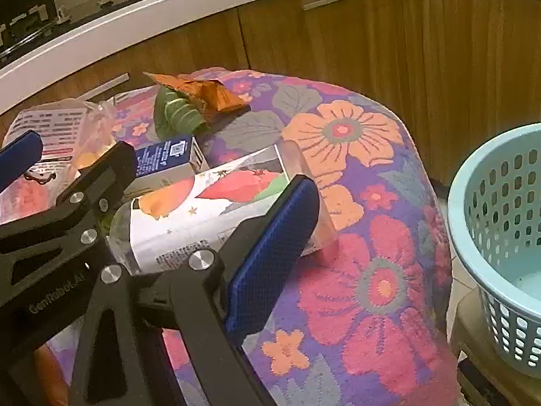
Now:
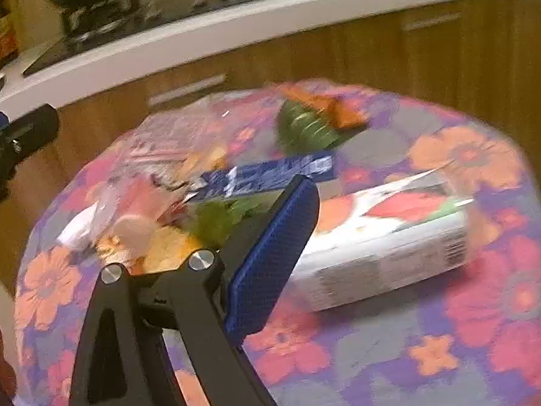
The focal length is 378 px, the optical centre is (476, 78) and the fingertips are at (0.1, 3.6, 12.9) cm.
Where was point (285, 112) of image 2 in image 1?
[160, 100]
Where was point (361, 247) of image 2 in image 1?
[193, 231]
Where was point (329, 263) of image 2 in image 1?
[166, 249]
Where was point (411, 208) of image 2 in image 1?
[242, 187]
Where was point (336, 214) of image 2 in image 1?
[176, 198]
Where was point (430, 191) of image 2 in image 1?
[263, 168]
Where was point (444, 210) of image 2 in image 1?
[274, 188]
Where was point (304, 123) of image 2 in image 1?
[173, 109]
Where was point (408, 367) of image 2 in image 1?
[260, 365]
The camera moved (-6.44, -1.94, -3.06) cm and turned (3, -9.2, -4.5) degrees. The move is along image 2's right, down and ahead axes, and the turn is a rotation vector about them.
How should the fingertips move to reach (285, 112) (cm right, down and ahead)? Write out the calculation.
In image 1: (160, 100)
Lens distortion: too large to triangulate
Depth by eye ≈ 32.5 cm
Right of the camera ≈ -18.1 cm
Down from the camera ≈ 3.3 cm
Offset = (right, down, depth) − fingertips = (-18.1, 3.3, 32.5) − (0.1, 3.6, 12.9) = (-18.2, -0.3, 19.6) cm
Would closing now pinch that exact spot? no
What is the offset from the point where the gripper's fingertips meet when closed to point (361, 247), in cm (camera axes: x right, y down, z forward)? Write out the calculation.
In image 1: (193, 231)
Lens distortion: too large to triangulate
Depth by eye ≈ 19.4 cm
Right of the camera ≈ -6.5 cm
Down from the camera ≈ 9.7 cm
Offset = (right, down, depth) − fingertips = (-6.5, 9.7, 19.4) − (0.1, 3.6, 12.9) = (-6.6, 6.1, 6.5) cm
Would closing now pinch that exact spot? no
